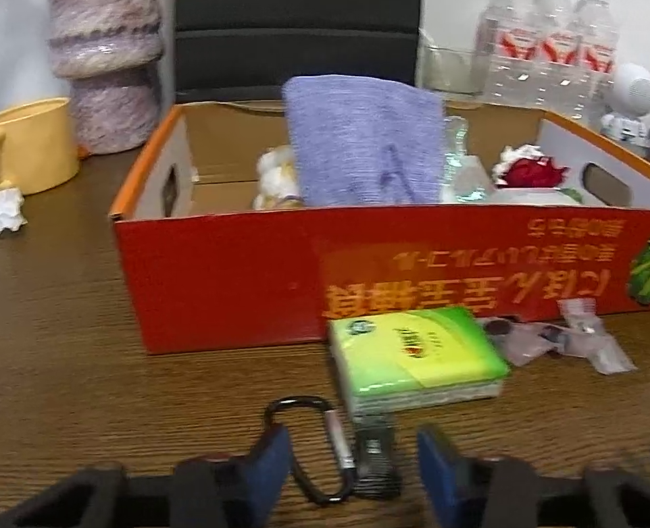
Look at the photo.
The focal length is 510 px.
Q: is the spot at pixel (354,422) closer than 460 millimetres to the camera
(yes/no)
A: yes
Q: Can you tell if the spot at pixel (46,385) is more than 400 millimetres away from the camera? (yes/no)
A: no
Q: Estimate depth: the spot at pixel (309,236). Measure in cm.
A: 20.6 centimetres
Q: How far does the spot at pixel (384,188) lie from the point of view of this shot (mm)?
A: 249 millimetres
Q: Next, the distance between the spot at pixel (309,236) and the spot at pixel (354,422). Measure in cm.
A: 7.6 centimetres
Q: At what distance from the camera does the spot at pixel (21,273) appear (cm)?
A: 30.0 centimetres
